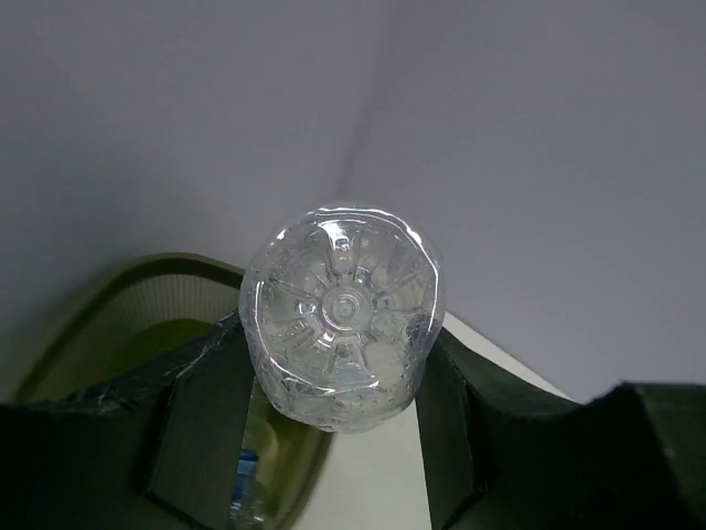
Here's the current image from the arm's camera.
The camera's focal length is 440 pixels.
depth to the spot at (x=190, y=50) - 13.4in
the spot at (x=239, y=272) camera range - 17.8in
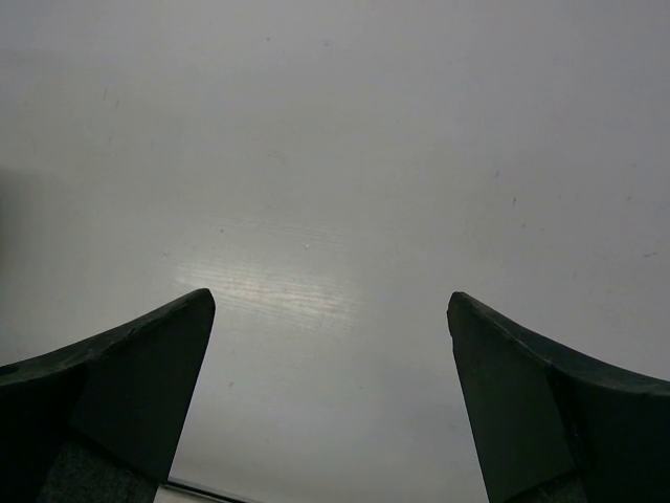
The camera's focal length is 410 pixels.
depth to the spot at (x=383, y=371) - 17.2in
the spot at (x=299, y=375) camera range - 17.6in
